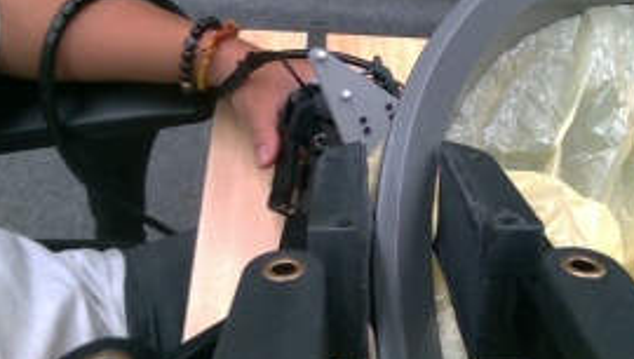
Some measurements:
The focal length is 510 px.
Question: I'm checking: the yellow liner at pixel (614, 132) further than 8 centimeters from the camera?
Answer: Yes

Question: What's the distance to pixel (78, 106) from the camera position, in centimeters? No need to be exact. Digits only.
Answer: 45

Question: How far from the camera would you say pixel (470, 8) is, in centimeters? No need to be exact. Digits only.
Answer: 13

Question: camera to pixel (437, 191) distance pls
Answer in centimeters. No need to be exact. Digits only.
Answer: 10

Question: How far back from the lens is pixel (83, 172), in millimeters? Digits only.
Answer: 475

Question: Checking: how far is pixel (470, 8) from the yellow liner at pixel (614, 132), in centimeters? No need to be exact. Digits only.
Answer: 6

